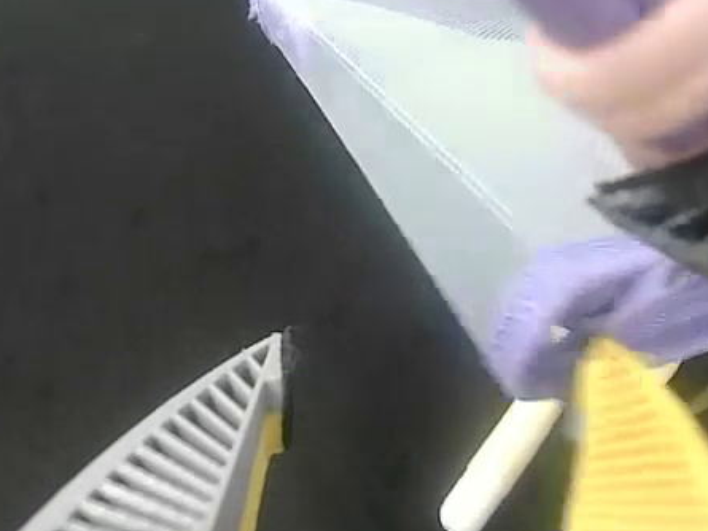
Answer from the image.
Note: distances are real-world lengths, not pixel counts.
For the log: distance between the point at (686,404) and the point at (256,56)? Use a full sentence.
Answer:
In the real scene, the point at (686,404) and the point at (256,56) are separated by 9.9 inches, point to point.
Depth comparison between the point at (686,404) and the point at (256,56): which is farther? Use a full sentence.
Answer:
Of the two, the point at (686,404) and the point at (256,56), the farther is the point at (256,56).
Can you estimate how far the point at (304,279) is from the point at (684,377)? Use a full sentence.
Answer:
The point at (304,279) lies at a distance from the point at (684,377) of about 5.1 inches.
